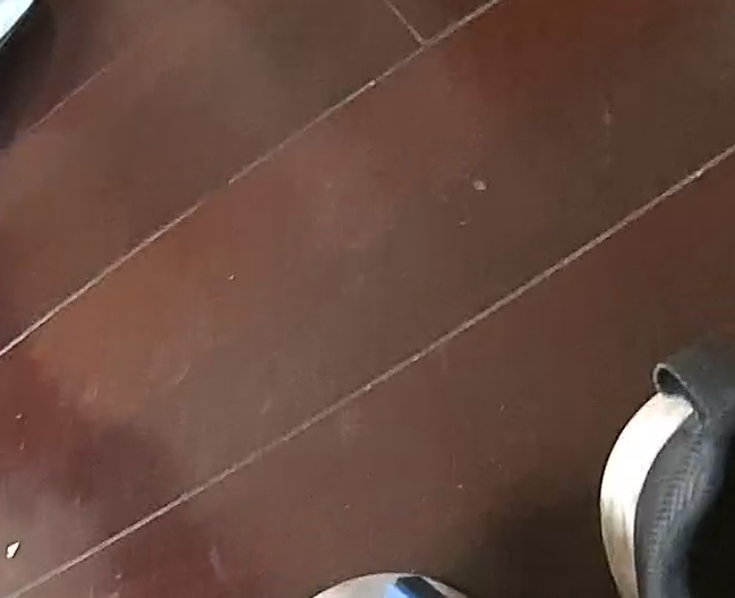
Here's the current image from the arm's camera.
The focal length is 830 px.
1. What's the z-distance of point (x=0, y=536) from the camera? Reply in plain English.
Around 34.8 centimetres.
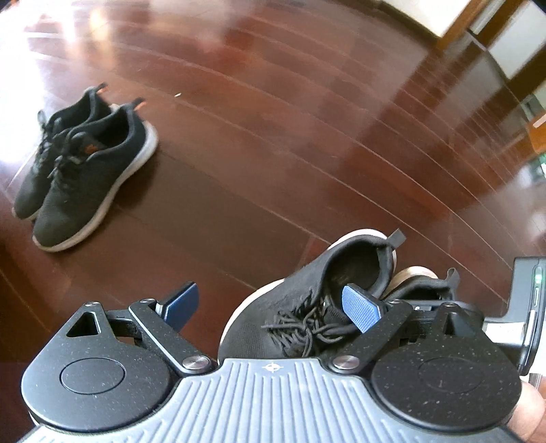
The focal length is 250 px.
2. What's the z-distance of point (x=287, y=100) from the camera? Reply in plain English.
Around 51.5 centimetres.
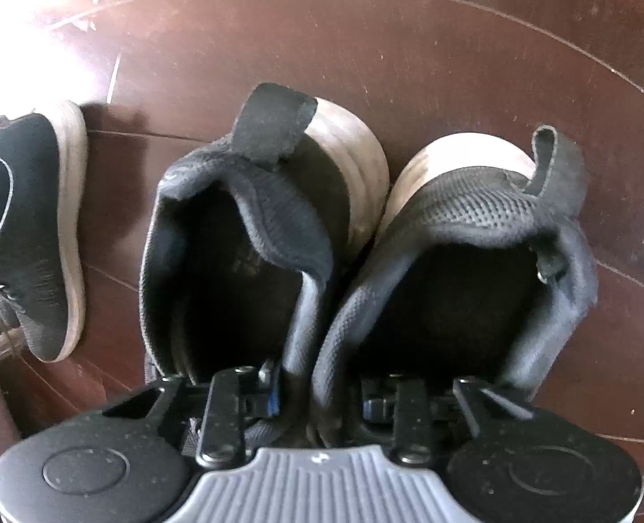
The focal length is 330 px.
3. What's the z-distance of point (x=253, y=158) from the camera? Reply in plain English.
Around 7.4 centimetres.
